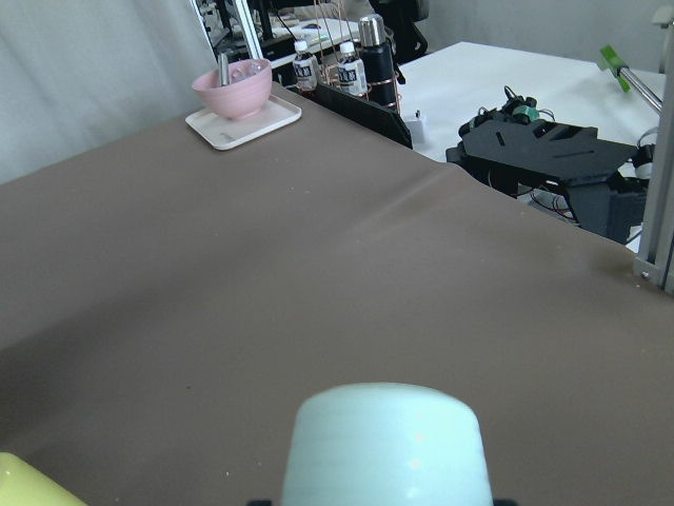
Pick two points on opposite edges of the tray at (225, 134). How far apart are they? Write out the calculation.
Physical size ≈ 25.4 cm
Edges: (198, 132), (300, 112)
Size in the image = sqrt((300 - 198)^2 + (132 - 112)^2) = 104 px
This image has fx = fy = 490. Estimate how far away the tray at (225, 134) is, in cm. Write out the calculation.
Depth = focal length * physical size / size in the image = 490 * 25.4 / 104 = 119.7 cm
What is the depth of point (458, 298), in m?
0.54
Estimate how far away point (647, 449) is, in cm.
37.1
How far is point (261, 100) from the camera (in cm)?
116.7
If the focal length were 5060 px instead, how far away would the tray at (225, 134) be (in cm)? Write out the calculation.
Depth = focal length * physical size / size in the image = 5060 * 25.4 / 104 = 1235.8 cm
